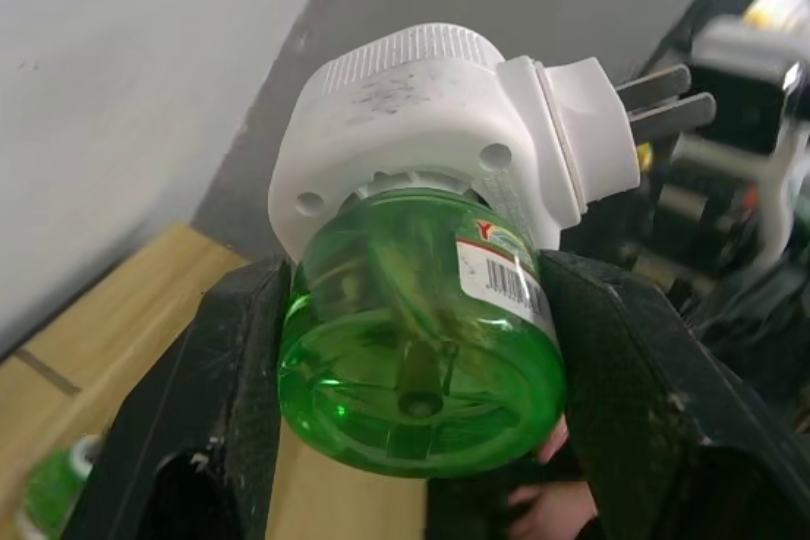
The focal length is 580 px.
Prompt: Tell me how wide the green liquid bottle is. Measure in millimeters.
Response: 37 millimeters.

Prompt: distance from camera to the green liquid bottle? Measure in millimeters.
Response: 78 millimeters.

